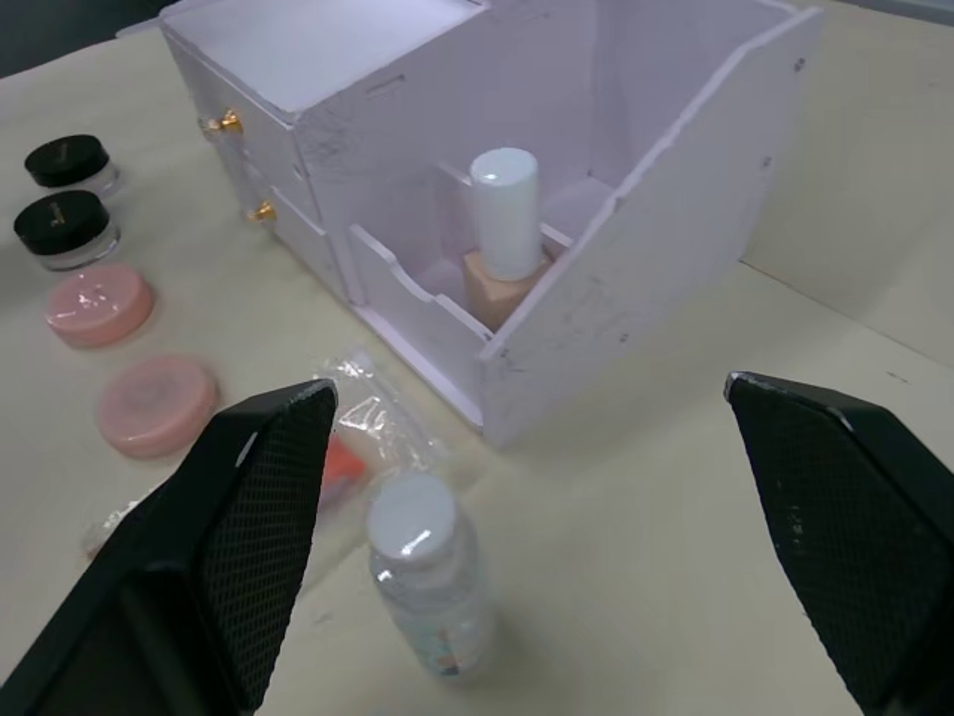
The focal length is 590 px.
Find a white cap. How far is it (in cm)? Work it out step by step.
Location: (504, 175)
Edges: (502, 148), (513, 279)
Size in pixels = sqrt((513 - 502)**2 + (279 - 148)**2) = 131 px
True size ~ 4.7 cm
Depth = focal length * true size / size in pixels = 590 * 4.7 / 131 = 21.2 cm
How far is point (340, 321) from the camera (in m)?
0.328
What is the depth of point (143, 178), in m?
0.436
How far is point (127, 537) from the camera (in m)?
0.058
